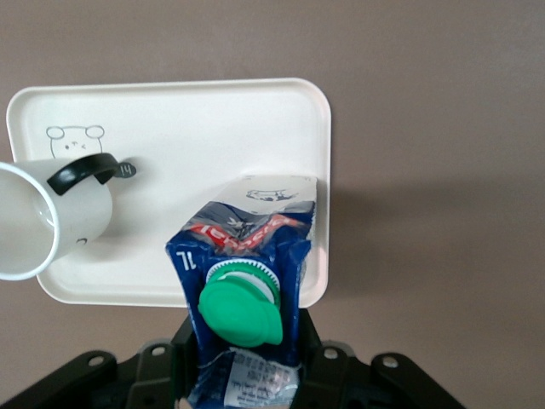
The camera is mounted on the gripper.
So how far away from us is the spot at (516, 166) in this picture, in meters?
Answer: 0.296 m
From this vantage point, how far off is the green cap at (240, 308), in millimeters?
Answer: 115 mm
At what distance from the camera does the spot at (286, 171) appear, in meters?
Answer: 0.309 m
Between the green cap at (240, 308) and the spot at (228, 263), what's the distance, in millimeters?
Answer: 16 mm
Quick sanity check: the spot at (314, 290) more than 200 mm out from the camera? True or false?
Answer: True
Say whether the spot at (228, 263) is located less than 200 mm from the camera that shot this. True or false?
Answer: True
